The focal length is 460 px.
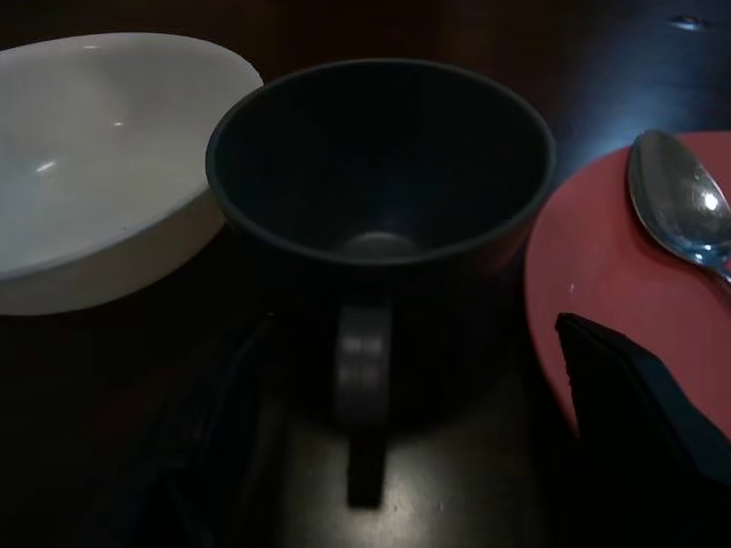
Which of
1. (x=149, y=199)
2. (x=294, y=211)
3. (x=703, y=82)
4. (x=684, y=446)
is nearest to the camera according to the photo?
(x=684, y=446)

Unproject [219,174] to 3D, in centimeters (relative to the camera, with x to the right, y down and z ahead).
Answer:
(-3.8, -2.4, 12.2)

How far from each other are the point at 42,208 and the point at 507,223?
216mm

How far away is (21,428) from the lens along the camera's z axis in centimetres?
15.1

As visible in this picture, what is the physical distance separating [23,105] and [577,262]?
0.856ft

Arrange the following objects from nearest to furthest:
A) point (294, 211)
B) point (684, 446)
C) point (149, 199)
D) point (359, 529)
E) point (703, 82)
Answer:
1. point (684, 446)
2. point (359, 529)
3. point (294, 211)
4. point (149, 199)
5. point (703, 82)

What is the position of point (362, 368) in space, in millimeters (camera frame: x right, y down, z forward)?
(0, 22, 98)

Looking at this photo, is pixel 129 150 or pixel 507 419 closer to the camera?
pixel 507 419

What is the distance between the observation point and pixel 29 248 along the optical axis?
0.201 m

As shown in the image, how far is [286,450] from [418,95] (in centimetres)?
12.7

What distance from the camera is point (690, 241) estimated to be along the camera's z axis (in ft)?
0.625

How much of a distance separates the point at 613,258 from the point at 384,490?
5.17 inches

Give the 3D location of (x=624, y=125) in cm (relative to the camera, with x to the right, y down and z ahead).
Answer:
(14.8, -8.0, 26.2)

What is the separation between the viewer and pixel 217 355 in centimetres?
8.4

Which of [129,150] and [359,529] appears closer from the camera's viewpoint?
[359,529]

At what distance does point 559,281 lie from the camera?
16.8cm

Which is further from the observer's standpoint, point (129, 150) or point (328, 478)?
point (129, 150)

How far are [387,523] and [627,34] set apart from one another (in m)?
0.365

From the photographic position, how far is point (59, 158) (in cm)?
23.4

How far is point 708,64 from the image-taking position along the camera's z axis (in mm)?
307

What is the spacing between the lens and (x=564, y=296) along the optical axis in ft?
0.540

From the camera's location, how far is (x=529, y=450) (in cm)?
14.3

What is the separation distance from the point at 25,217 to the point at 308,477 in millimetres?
179
